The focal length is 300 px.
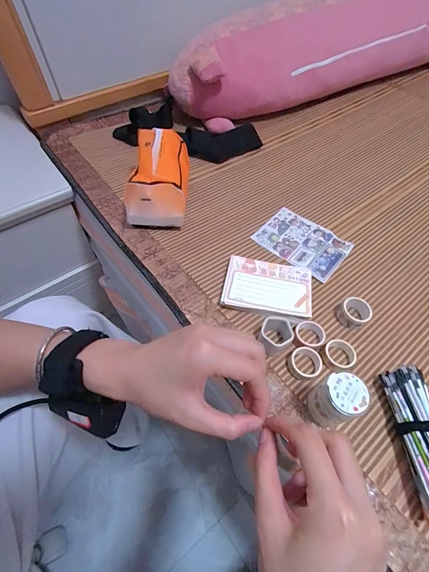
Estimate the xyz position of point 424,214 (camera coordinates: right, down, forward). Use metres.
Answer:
(0.383, -0.131, 0.536)

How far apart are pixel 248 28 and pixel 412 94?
484 mm

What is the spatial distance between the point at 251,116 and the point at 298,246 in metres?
0.393

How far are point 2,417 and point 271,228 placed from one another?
43.4 centimetres

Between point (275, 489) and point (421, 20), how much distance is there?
1027 mm

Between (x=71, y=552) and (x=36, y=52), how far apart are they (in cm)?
112.0

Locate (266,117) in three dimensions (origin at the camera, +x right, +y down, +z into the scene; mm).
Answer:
(125, -403, 696)

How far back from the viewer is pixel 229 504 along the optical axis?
66.0 centimetres

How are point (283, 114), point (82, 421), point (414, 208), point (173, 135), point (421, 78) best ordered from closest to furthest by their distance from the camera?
1. point (82, 421)
2. point (173, 135)
3. point (414, 208)
4. point (283, 114)
5. point (421, 78)

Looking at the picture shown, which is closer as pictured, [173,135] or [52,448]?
[52,448]

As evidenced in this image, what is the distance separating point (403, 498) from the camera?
29.5 cm

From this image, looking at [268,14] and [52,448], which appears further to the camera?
[268,14]

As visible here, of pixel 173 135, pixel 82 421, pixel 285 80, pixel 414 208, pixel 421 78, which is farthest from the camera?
pixel 421 78

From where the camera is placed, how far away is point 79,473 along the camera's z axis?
673 millimetres

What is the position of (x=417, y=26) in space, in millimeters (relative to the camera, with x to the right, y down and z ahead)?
(491, -627, 698)

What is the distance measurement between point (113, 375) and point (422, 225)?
0.561 m

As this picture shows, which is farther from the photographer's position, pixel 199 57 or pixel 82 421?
pixel 199 57

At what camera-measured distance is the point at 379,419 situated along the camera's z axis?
0.335 m

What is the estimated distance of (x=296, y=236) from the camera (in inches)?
19.39

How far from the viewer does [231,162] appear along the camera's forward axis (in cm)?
60.4

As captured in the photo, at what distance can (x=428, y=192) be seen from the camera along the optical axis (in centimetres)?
56.8

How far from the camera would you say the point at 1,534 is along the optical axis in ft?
1.118

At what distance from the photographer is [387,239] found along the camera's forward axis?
1.657 ft
